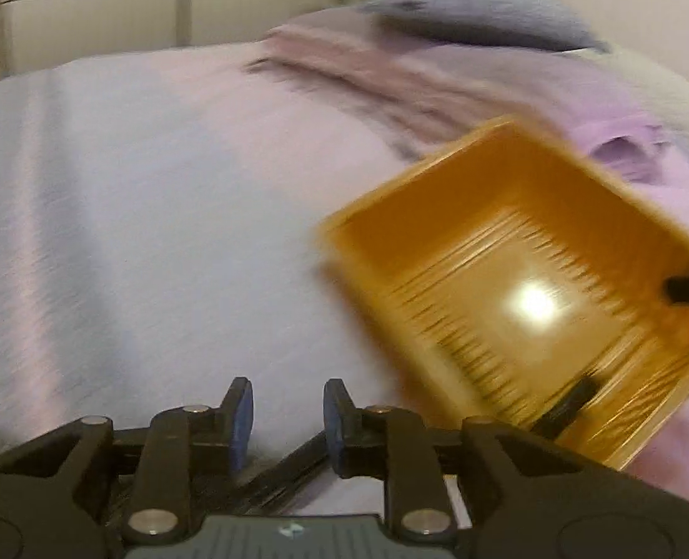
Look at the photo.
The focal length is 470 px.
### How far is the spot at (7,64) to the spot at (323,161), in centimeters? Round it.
183 cm

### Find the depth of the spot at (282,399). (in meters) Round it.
0.26 m

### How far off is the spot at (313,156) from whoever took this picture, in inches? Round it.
23 in

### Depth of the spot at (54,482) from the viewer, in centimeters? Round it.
6 cm

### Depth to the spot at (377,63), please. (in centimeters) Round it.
71 cm

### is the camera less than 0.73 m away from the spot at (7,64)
No

